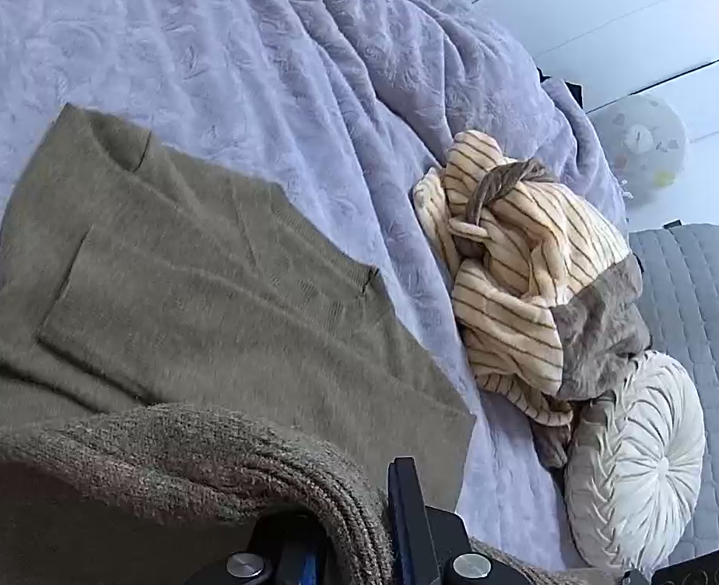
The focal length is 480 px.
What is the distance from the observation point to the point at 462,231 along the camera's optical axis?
538mm

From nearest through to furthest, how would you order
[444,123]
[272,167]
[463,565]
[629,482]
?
1. [463,565]
2. [272,167]
3. [629,482]
4. [444,123]

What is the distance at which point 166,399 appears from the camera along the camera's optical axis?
23.8 cm

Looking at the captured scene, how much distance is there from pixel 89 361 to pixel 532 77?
80.6 cm

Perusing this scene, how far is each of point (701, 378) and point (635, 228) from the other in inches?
46.35

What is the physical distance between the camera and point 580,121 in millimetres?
853

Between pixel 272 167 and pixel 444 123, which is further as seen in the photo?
pixel 444 123

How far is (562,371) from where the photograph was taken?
0.465 m

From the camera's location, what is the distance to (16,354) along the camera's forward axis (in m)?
0.189

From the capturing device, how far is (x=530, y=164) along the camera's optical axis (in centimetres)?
53.7

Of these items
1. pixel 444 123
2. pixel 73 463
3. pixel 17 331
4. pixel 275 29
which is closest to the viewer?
pixel 73 463

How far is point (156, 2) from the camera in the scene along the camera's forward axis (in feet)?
1.091

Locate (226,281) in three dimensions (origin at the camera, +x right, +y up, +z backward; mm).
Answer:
(-83, 8, -292)

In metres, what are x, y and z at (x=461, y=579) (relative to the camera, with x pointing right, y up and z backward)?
(0.017, -0.047, -0.067)

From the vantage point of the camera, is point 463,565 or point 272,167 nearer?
point 463,565

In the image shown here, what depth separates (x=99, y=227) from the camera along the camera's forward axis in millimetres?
240

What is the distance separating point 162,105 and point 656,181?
2.026m

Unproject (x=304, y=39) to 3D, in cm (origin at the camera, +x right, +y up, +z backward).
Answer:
(-5.8, 27.7, -46.7)

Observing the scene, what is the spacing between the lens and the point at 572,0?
5.175 feet

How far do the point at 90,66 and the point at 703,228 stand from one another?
1.728 meters

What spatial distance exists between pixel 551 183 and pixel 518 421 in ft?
1.010
